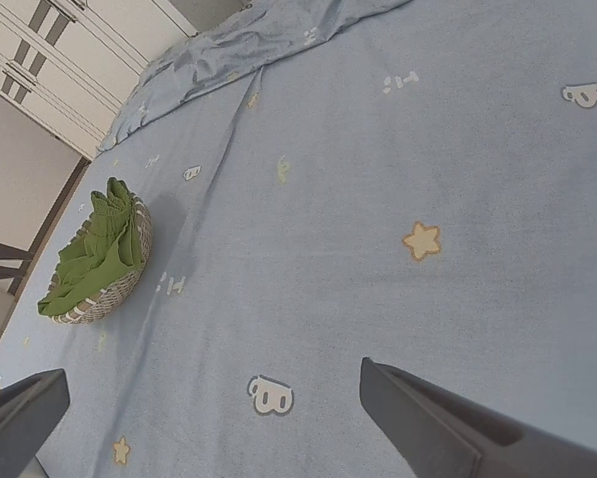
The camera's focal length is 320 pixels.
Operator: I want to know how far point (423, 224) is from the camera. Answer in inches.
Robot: Approximately 12.0 inches.
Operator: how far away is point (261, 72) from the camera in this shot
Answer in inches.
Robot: Approximately 25.2 inches.
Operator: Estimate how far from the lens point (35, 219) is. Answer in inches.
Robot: Approximately 96.5 inches.
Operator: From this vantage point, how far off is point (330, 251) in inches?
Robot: Approximately 13.5 inches.
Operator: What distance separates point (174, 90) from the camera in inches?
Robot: Approximately 32.0 inches.
